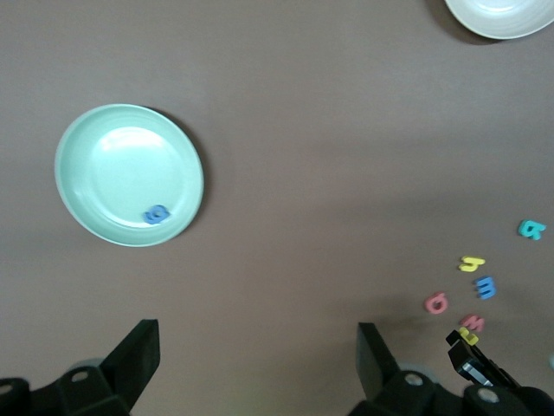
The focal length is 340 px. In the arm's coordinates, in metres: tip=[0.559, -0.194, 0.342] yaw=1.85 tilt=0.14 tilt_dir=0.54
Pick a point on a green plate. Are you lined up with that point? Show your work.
Green plate: at (130, 178)
Spot straight below the gripper: (263, 200)
Offset right in the image ≈ -0.192 m
Offset up in the image ≈ 0.041 m
Image right, in the arm's axes = (cos(yaw), sin(yaw)) = (cos(1.85), sin(1.85)) = (-0.276, 0.961)
Image up, in the arm's axes = (-sin(yaw), cos(yaw)) = (-0.961, -0.276)
Move = offset right × image right + offset up × image up = -0.192 × (-0.276, 0.961) + 0.041 × (-0.961, -0.276) = (0.014, -0.196) m
Target = tip + move = (0.559, -0.194) + (0.014, -0.196) = (0.573, -0.390) m
Length of the move = √(0.014² + (-0.196)²) = 0.196 m
Lined up (within 0.02 m)? 0.196 ≥ 0.02, so no
